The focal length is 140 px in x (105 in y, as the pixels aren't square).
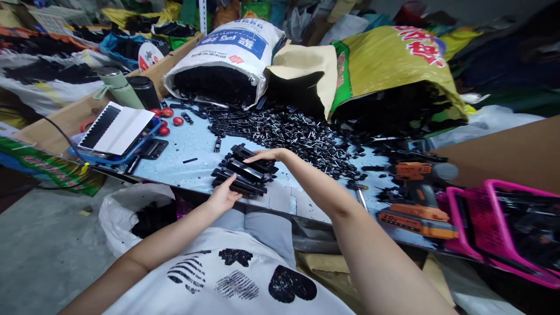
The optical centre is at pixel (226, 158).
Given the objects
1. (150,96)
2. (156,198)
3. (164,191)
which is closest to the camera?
(150,96)

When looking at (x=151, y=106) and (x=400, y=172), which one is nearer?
(x=400, y=172)

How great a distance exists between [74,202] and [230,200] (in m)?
1.257

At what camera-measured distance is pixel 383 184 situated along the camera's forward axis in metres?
0.531

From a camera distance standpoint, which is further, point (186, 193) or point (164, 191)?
point (164, 191)

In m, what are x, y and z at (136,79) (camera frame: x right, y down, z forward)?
(-0.323, -0.375, 0.496)

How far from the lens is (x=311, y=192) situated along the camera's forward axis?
0.316 m

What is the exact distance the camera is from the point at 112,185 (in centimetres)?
106.3

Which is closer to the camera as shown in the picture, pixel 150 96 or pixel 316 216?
pixel 316 216

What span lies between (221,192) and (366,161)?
67.9 centimetres

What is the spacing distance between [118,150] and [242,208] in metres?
0.475

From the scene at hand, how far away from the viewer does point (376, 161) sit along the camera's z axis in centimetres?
60.2

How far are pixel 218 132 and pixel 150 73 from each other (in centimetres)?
42.6

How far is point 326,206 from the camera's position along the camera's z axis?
0.945ft

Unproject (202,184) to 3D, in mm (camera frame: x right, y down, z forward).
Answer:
(-78, 113, 449)

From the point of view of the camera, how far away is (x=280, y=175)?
1.638 ft

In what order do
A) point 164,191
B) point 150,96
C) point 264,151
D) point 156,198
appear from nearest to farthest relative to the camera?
point 264,151, point 150,96, point 164,191, point 156,198

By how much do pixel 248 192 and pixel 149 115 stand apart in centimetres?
45.0

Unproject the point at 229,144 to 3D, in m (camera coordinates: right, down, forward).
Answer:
(0.013, -0.069, 0.549)

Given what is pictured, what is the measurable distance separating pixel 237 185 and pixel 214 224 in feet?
0.557

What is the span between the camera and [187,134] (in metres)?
0.578

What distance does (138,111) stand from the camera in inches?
17.61

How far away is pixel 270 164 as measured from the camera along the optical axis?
1.364ft
